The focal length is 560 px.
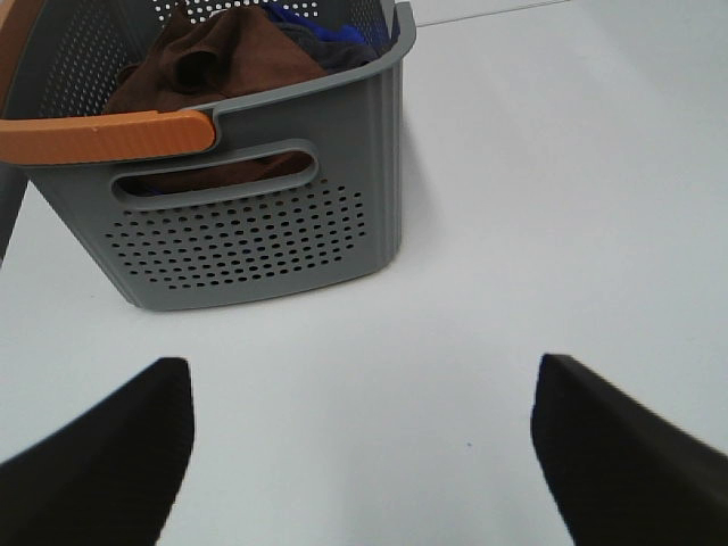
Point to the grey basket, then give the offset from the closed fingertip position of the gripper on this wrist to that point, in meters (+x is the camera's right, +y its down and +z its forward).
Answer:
[251,228], offset (-0.073, -0.045, 0.253)

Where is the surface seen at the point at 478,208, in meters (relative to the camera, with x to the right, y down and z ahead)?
(0.103, -0.035, 0.494)

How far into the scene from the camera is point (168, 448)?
10.6 cm

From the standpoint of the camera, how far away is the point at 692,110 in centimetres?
55.4

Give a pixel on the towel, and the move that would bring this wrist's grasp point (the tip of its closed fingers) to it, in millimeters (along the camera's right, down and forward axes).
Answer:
[217,58], offset (-111, -179, 317)

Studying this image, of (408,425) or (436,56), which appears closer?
(408,425)

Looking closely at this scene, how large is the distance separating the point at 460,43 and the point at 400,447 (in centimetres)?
48.9

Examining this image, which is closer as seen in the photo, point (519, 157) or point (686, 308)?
point (686, 308)

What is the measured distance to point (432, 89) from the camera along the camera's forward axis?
61.5 centimetres

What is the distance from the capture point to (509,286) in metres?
0.438

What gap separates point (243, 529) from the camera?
1.118 ft

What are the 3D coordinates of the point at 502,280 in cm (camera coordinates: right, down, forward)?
(11.1, 2.5, 44.3)

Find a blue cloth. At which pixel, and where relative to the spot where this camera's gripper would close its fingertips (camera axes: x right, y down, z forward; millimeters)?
(348, 35), offset (-13, -246, 449)

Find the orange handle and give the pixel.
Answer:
(104, 137)

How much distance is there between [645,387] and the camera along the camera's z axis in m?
0.376

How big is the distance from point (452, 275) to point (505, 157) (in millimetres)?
152

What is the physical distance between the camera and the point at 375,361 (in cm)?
40.6

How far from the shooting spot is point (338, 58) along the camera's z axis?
1.678ft

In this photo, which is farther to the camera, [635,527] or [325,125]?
[325,125]

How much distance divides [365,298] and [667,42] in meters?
0.473

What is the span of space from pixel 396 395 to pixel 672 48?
512 mm
